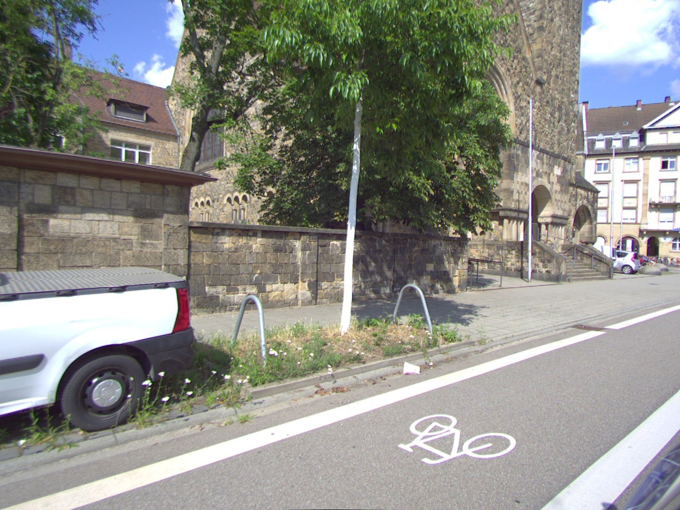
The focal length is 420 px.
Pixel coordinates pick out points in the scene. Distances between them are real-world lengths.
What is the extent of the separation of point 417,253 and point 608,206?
61.7 metres

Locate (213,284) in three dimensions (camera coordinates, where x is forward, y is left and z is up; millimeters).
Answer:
(8235, 2466, -565)

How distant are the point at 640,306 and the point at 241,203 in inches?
780

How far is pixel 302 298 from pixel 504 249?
1510cm

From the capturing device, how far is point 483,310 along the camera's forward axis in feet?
32.5

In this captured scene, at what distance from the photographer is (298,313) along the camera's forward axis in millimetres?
8409

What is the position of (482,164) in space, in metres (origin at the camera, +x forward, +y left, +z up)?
(12.27, -4.12, 2.53)

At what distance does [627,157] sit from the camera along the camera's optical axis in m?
60.3

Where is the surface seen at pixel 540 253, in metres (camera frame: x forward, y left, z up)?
(20.13, -9.51, 0.04)

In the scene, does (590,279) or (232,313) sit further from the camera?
(590,279)

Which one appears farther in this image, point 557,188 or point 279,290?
point 557,188

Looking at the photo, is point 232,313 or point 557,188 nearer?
point 232,313

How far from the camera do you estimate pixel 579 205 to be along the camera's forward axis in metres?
35.7

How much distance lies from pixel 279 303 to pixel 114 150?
32.0m

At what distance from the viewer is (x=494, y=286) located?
15.5m

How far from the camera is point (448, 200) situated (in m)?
13.1

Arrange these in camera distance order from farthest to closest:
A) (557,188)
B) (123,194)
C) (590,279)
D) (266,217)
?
1. (557,188)
2. (590,279)
3. (266,217)
4. (123,194)

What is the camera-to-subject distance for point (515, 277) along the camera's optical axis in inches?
807

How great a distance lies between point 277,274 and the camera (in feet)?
30.1

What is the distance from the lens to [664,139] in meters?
58.7

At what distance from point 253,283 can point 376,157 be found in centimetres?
384

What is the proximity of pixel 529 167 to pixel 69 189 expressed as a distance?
21.3 metres

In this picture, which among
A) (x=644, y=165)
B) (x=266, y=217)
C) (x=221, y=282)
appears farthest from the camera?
(x=644, y=165)
